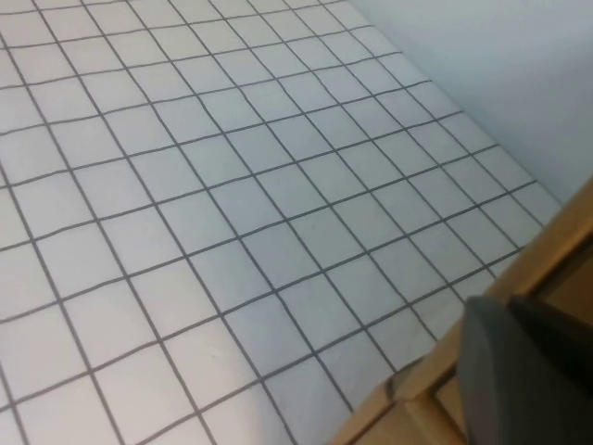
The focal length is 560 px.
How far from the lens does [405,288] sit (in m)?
0.41

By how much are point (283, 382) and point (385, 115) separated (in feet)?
1.02

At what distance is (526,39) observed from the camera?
0.52m

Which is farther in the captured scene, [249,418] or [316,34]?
[316,34]

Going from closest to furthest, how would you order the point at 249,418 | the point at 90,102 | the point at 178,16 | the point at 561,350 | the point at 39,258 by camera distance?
the point at 561,350
the point at 249,418
the point at 39,258
the point at 90,102
the point at 178,16

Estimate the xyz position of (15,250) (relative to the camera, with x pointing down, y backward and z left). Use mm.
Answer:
(14, -363, 176)

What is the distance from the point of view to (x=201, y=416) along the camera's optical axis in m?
0.32

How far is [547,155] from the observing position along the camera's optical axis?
1.735 ft

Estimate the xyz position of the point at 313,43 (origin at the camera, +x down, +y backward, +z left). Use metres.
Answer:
(-0.203, -0.614, -0.027)

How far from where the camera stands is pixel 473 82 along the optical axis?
0.58 metres

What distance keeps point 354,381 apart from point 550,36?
1.169 ft

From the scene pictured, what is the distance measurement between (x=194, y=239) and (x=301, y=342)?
107 millimetres

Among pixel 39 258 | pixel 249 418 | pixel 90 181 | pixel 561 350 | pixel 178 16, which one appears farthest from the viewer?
pixel 178 16

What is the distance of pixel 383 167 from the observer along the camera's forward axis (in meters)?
0.50

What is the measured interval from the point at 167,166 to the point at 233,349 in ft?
0.55

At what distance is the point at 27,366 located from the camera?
315 millimetres

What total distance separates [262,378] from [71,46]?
14.35 inches

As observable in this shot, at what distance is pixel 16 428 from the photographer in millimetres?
292

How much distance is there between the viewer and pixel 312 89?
0.55 metres

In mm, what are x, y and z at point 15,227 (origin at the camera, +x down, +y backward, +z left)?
(-1, -375, 182)

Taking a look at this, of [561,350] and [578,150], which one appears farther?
[578,150]

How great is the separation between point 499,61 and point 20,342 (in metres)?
0.48

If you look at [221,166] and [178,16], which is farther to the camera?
[178,16]
